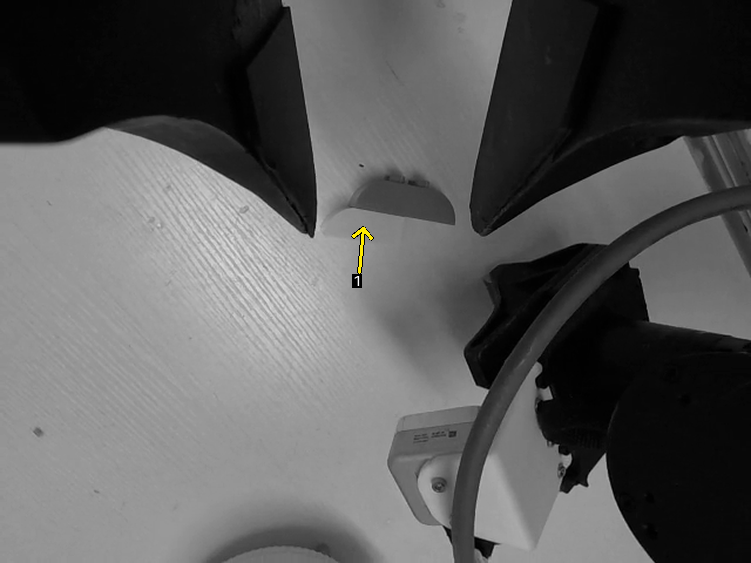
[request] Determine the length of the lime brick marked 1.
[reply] 47 millimeters
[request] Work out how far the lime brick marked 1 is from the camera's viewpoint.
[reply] 276 millimeters
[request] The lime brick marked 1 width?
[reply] 20 millimeters
